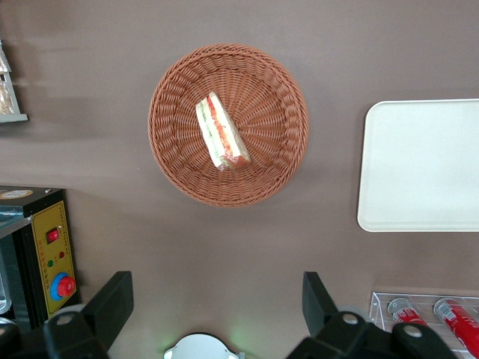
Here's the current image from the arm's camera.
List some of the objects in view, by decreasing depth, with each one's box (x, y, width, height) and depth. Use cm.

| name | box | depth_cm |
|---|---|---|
| clear plastic bin | [370, 292, 109, 67] | 64.6 |
| white rectangular tray | [358, 99, 121, 133] | 57.3 |
| black and yellow machine | [0, 186, 80, 147] | 56.2 |
| brown wicker basket | [148, 44, 160, 163] | 55.2 |
| wrapped sandwich | [196, 92, 55, 79] | 46.9 |

